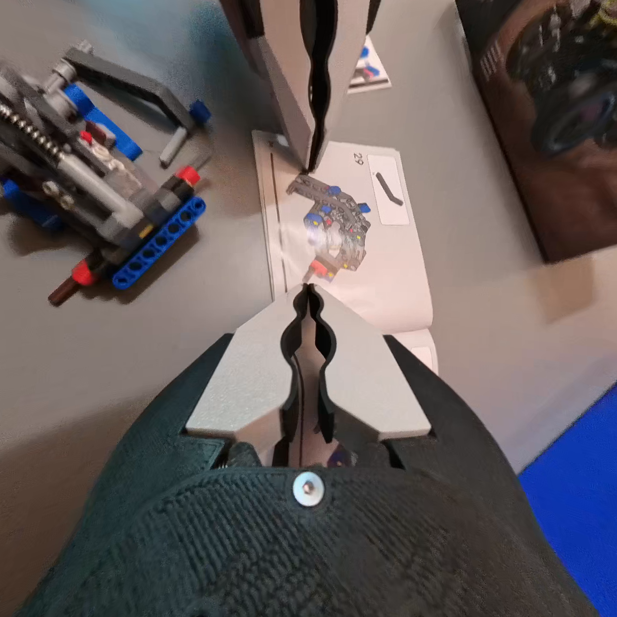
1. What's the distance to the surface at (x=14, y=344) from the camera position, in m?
0.114m.
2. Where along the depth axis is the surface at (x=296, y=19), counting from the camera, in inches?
4.4in.
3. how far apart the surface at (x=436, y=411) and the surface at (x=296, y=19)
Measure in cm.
16.4cm.
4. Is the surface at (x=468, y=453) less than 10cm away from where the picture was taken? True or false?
True.
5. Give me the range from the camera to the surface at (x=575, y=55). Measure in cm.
17.2cm.
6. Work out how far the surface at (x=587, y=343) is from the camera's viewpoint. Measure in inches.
8.7in.
